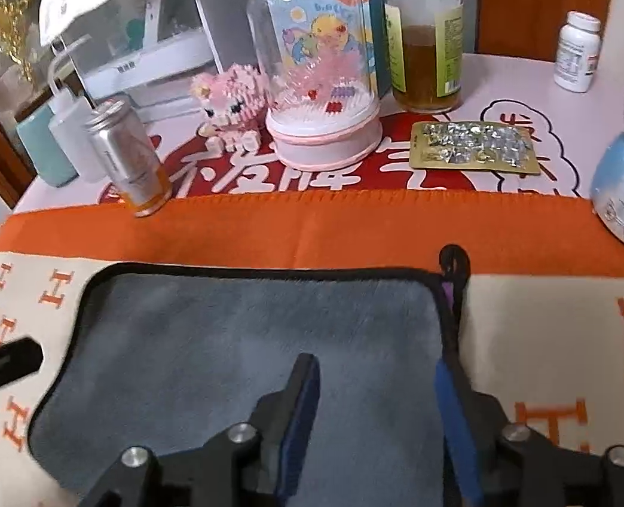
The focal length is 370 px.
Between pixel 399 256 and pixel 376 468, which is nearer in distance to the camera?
pixel 376 468

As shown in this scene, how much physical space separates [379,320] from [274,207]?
14.5 centimetres

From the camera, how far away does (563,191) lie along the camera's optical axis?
9.86 inches

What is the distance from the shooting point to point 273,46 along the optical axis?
10.24 inches

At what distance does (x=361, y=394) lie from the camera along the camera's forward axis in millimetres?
182

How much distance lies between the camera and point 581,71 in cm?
31.1

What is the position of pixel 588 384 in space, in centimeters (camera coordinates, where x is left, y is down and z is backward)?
(-16.0, 7.8, -16.0)

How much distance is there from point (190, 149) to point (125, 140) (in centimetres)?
12.0

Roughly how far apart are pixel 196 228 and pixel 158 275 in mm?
59

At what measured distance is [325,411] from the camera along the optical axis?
0.182 metres

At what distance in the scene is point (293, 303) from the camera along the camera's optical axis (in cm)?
23.0

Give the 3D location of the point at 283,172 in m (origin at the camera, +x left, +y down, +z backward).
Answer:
(0.028, -0.075, -0.334)

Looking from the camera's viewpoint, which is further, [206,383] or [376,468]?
[206,383]

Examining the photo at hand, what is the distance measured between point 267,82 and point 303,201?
4.36 inches

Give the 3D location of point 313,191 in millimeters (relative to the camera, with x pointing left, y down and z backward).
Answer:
(-1, -52, -305)

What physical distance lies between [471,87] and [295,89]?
221 millimetres

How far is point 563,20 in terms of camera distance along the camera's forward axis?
1.133 ft

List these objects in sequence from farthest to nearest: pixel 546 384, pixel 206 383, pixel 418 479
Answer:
pixel 206 383 → pixel 546 384 → pixel 418 479

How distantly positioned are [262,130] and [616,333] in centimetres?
37.2

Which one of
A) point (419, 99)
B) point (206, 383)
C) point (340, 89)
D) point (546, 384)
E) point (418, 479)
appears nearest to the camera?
point (418, 479)

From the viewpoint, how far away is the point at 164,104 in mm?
471

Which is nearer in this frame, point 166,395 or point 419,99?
point 166,395

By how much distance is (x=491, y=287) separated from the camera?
0.708 ft
